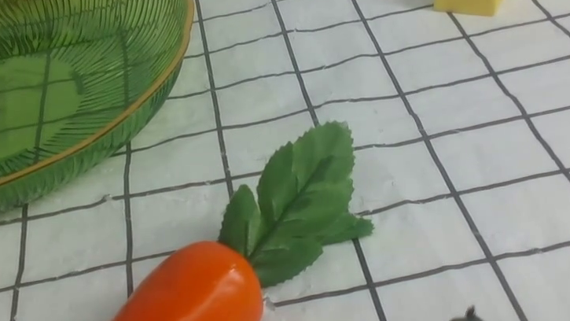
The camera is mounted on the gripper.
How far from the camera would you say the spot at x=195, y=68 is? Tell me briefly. From the lens, the spot at x=195, y=68 is about 40.4 centimetres away.
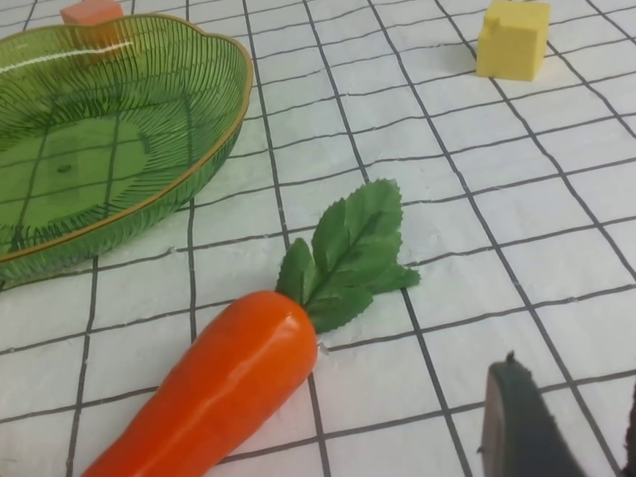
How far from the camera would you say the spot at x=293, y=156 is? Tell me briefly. From the lens, the spot at x=293, y=156 is about 37.6 centimetres away.
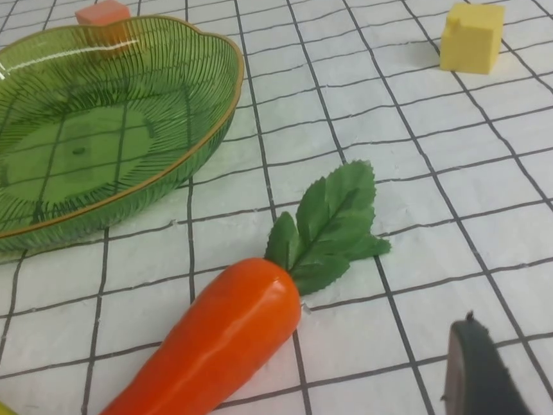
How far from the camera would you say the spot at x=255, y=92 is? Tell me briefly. From the lens, the spot at x=255, y=92 is about 42.7 centimetres away.
